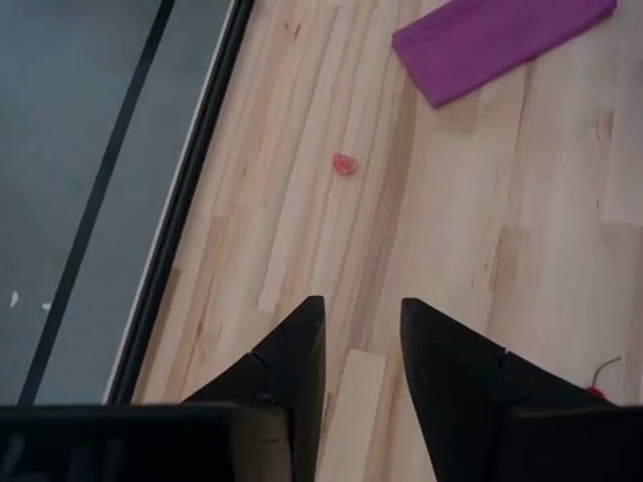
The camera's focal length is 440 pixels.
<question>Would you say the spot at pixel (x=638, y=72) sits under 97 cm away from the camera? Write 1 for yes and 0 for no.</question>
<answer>1</answer>
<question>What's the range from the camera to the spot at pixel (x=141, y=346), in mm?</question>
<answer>530 mm</answer>
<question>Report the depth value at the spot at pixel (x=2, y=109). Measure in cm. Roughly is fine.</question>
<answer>200 cm</answer>
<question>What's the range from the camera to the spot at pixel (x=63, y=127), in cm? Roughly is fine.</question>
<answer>186 cm</answer>
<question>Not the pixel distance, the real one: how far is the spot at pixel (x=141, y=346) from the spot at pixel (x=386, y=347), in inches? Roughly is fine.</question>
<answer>12 in</answer>
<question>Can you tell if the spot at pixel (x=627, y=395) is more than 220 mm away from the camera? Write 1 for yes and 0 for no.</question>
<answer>1</answer>
